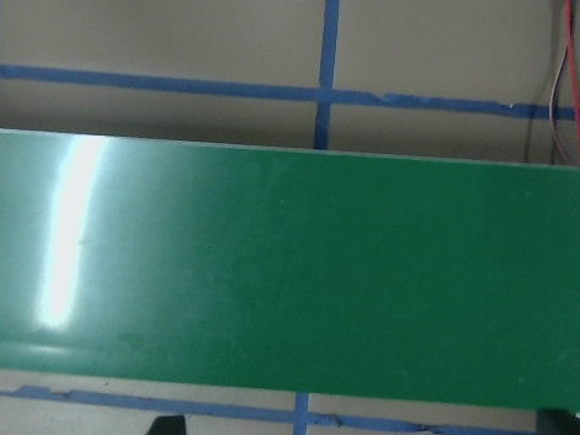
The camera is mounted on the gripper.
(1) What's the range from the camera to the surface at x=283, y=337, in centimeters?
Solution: 35.0 cm
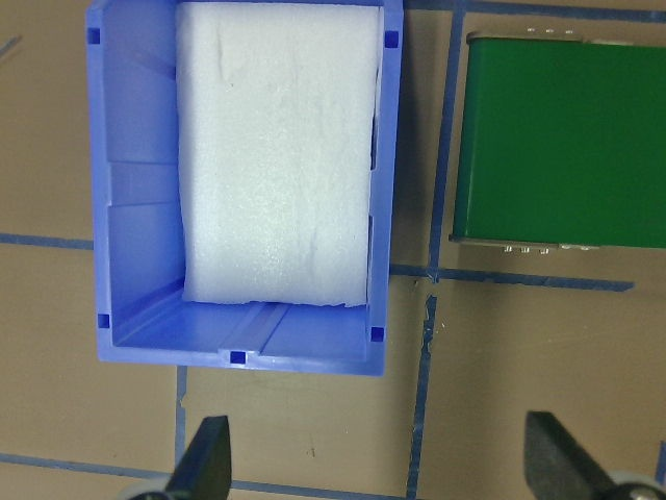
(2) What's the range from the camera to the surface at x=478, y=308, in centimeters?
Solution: 45.6 cm
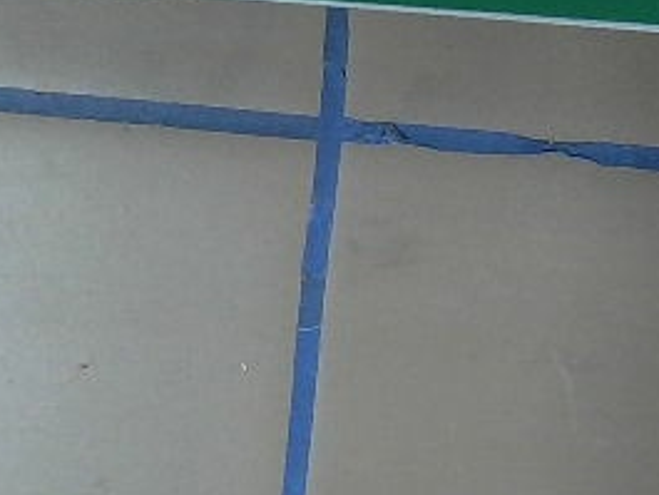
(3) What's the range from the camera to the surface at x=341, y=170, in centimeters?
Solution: 47.9 cm
